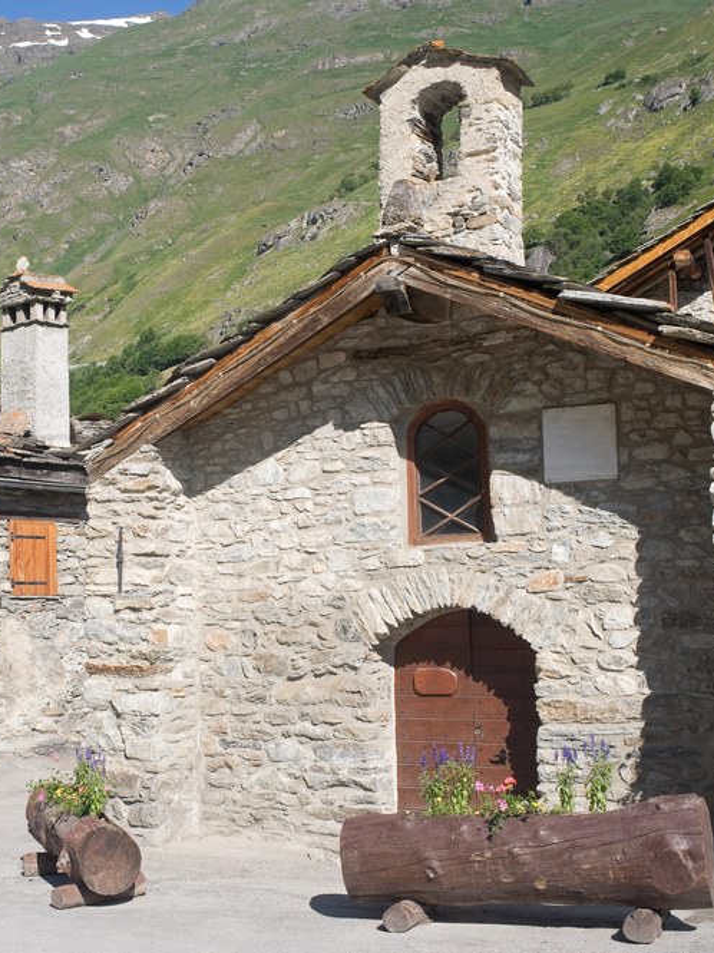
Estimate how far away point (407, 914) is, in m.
8.05
